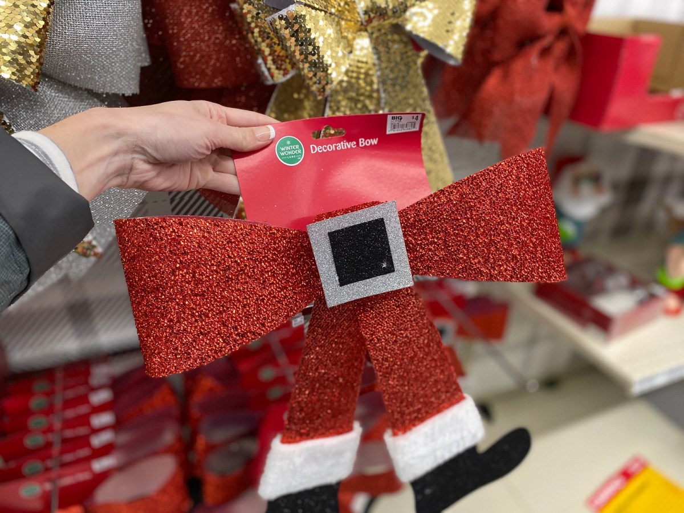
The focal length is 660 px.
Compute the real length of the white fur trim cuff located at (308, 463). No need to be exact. 8 cm.
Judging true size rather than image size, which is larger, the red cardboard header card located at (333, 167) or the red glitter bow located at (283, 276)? The red glitter bow.
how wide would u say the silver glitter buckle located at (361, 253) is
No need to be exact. 6 cm.
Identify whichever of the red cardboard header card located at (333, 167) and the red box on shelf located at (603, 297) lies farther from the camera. The red box on shelf.
